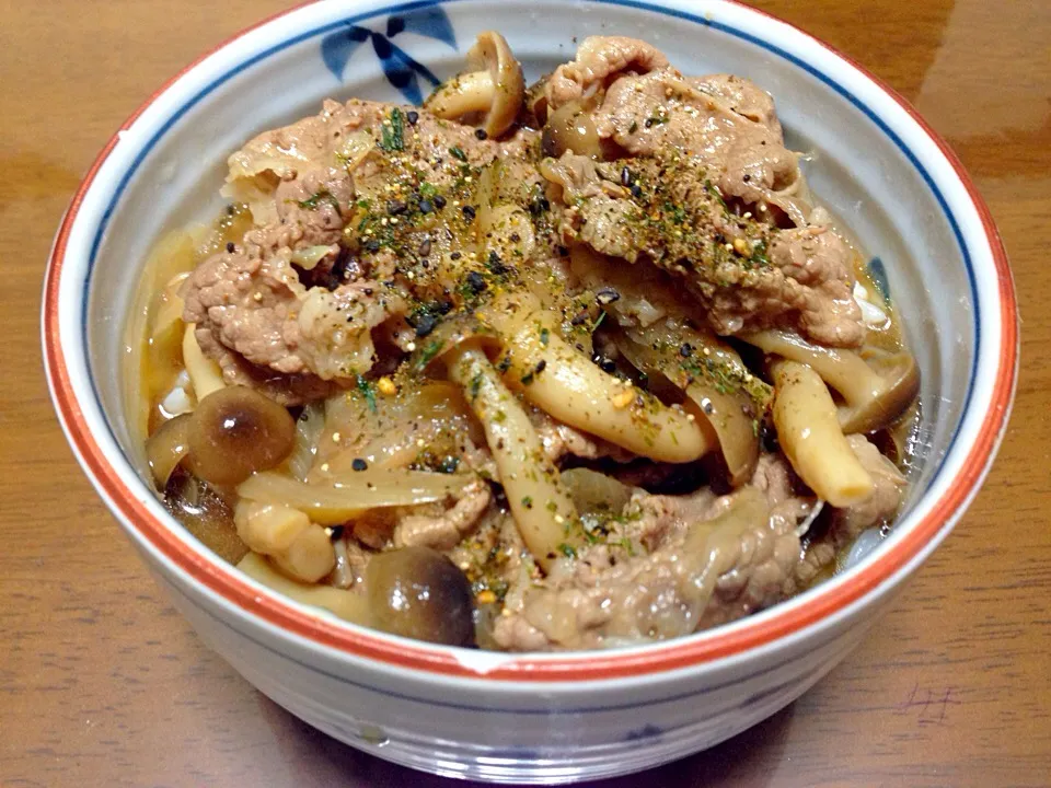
Input: Judging by the image, how wide do you think the beef bowl dish at (529, 359) is, in cm?
Output: Approximately 12.2 cm.
Input: What's the z-distance of the cooked beef at (667, 569) from the camera, in cm?
Output: Approximately 18.4 cm.
Input: how big is the mushroom cap at (501, 78) lengthwise
(Unit: cm)
Output: Approximately 1.9 cm.
